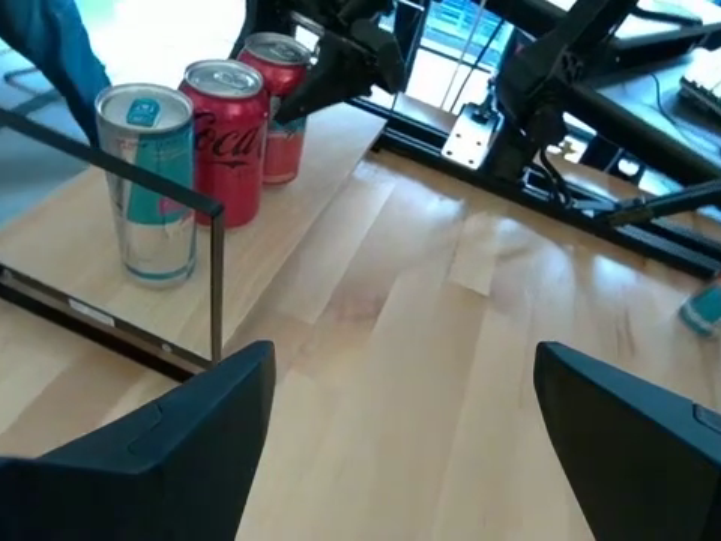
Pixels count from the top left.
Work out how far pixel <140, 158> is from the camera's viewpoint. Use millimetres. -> ~271 mm
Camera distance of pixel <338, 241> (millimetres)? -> ~501 mm
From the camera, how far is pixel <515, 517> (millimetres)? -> ~346 mm
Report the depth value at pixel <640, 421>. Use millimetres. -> ~71 mm
